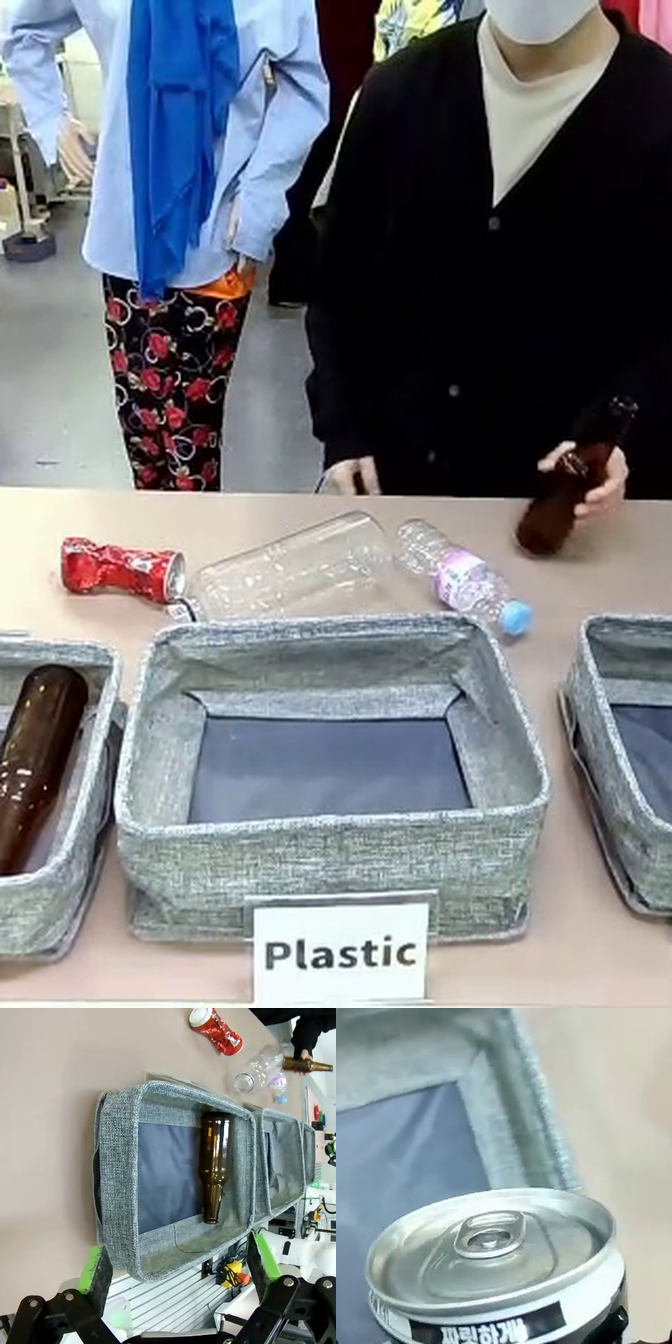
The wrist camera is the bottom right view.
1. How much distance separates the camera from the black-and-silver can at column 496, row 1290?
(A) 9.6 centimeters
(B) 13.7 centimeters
A
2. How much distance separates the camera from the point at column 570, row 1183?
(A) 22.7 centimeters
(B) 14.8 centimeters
A
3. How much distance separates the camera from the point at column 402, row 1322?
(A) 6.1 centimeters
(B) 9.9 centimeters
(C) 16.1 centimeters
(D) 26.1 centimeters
B
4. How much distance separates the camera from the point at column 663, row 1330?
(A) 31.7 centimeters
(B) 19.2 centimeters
A
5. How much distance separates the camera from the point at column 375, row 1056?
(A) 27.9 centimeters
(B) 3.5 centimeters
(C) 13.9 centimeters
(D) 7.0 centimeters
A
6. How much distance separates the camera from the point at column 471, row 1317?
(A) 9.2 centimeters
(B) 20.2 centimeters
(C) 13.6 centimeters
A
